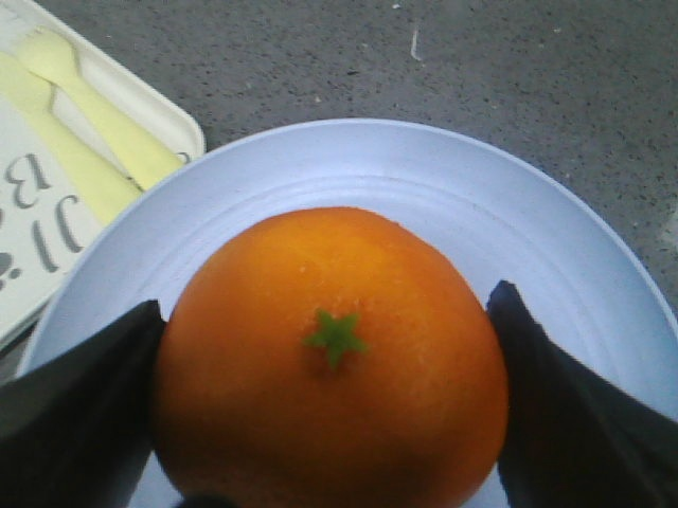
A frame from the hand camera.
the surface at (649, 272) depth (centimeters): 22.6
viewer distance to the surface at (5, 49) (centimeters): 29.1
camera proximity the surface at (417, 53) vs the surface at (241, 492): surface at (241, 492)
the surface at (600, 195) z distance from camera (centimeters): 24.6
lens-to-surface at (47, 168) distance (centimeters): 25.1
